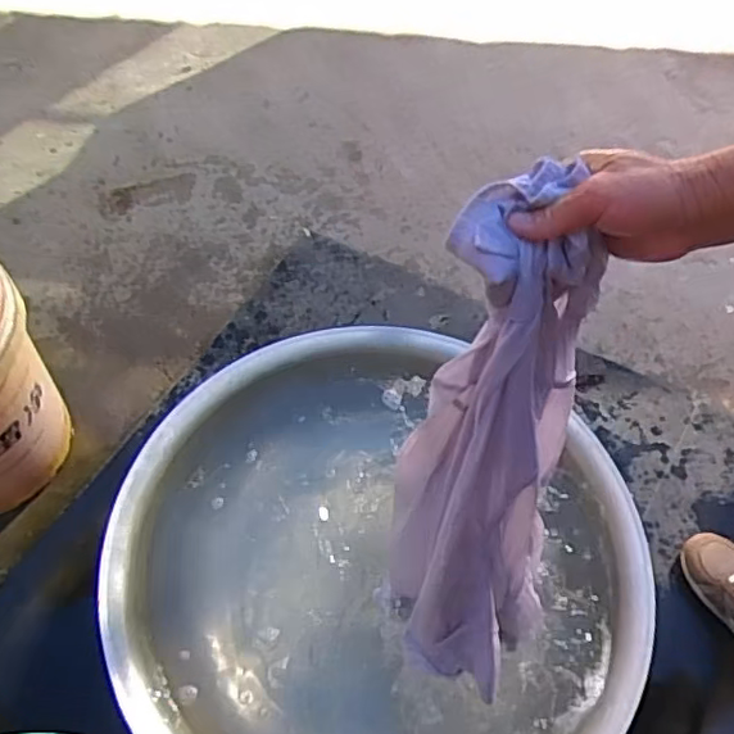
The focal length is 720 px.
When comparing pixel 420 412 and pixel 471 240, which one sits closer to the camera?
pixel 471 240

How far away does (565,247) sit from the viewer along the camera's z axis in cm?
44.4

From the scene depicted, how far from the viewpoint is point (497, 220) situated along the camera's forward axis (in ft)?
1.41

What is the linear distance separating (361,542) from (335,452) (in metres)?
0.15

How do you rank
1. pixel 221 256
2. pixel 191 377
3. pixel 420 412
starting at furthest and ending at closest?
pixel 221 256, pixel 191 377, pixel 420 412

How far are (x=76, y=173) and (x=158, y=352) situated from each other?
428 millimetres

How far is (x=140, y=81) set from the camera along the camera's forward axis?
1.56m

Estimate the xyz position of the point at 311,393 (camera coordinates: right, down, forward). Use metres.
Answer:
(-0.081, 0.038, 1.050)

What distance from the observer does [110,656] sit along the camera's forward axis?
2.682ft

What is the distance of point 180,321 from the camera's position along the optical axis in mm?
1262

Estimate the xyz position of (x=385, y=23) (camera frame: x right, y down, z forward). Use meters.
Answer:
(0.066, -1.218, 2.559)

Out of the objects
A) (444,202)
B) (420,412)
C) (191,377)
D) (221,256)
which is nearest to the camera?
(420,412)

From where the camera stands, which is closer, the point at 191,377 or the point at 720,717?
the point at 720,717

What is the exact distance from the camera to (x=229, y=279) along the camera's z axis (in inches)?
51.82

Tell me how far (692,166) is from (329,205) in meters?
1.09

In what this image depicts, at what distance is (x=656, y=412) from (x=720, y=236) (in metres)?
0.89

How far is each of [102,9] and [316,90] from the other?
0.76 m

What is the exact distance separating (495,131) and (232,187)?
599 mm

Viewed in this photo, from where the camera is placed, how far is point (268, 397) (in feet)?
3.40

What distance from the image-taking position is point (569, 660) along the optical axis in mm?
873

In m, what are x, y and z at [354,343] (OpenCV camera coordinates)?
(-0.018, -0.035, 1.070)

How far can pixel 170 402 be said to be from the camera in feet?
3.85
